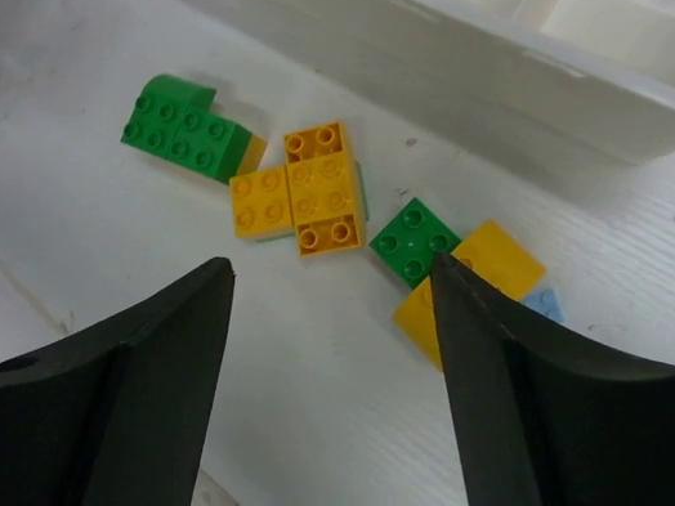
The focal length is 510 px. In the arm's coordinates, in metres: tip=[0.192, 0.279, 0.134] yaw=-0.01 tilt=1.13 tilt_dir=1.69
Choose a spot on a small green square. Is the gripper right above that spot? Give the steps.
Small green square: at (414, 241)
Spot straight below the gripper: (400, 290)
Error right in the picture ≈ 0.012 m
Error up in the picture ≈ 0.019 m
Picture right, in the arm's axes = (cos(yaw), sin(yaw)) = (cos(-0.01), sin(-0.01)) = (1.000, -0.010)
Picture up, in the arm's axes = (-sin(yaw), cos(yaw)) = (0.010, 1.000)
Move = error right · picture right + error up · picture up = 0.012 · (1.000, -0.010) + 0.019 · (0.010, 1.000) = (0.012, 0.019) m
Target = tip + move = (0.192, 0.279) + (0.012, 0.019) = (0.204, 0.298) m
Distance to move = √(0.012² + 0.019²) = 0.022 m
Lined up (within 0.02 m)? 0.022 ≥ 0.02, so no
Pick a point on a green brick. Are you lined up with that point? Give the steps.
Green brick: at (184, 129)
Spot straight below the gripper: (400, 290)
Error right in the picture ≈ -0.102 m
Error up in the picture ≈ 0.082 m
Picture right, in the arm's axes = (cos(yaw), sin(yaw)) = (cos(-0.01), sin(-0.01)) = (1.000, -0.010)
Picture up, in the arm's axes = (-sin(yaw), cos(yaw)) = (0.010, 1.000)
Move = error right · picture right + error up · picture up = -0.102 · (1.000, -0.010) + 0.082 · (0.010, 1.000) = (-0.101, 0.083) m
Target = tip + move = (0.192, 0.279) + (-0.101, 0.083) = (0.091, 0.362) m
Distance to move = √((-0.101)² + 0.083²) = 0.131 m
Lined up (within 0.02 m)? 0.131 ≥ 0.02, so no
